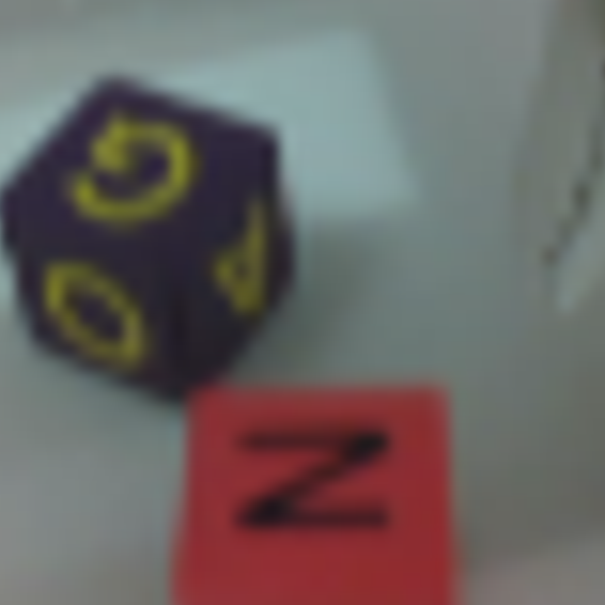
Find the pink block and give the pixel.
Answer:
(x=318, y=535)
